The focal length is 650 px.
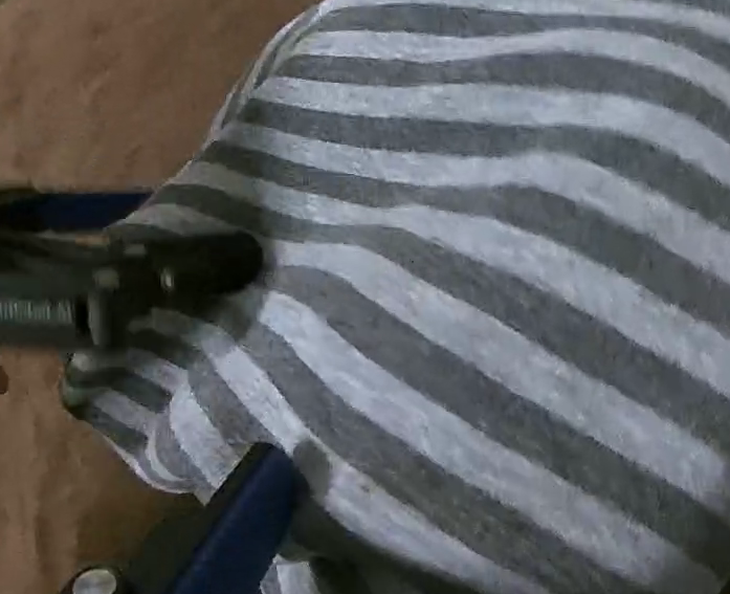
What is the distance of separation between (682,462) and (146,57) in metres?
0.472

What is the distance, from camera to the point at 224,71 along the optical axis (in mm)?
405

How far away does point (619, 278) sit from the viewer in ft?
0.329

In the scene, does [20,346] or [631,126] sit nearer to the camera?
[631,126]

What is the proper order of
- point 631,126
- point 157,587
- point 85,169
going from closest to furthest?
1. point 157,587
2. point 631,126
3. point 85,169

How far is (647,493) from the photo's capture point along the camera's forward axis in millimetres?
93

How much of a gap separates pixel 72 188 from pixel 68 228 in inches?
7.73

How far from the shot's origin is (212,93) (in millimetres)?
399

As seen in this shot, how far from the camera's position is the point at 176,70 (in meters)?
0.428

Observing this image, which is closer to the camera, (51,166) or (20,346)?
(20,346)

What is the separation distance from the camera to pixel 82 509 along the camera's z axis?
11.99 inches

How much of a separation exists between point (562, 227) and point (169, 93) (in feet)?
1.244

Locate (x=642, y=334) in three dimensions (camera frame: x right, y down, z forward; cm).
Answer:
(4.4, 0.6, 9.7)

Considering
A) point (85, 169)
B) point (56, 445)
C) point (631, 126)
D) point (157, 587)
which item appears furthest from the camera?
point (85, 169)

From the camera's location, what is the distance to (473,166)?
0.418 ft

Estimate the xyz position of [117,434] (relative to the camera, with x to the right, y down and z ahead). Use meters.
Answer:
(-0.084, 0.045, 0.201)

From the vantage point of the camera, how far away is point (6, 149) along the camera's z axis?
48.5 cm

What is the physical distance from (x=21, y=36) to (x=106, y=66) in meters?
0.198

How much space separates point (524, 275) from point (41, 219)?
0.681 feet

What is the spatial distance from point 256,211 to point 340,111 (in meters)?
0.040

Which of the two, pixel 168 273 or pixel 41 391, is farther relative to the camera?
pixel 41 391

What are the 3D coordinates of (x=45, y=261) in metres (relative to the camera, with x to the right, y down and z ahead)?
(-0.091, -0.009, 0.166)

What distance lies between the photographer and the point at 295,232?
175mm
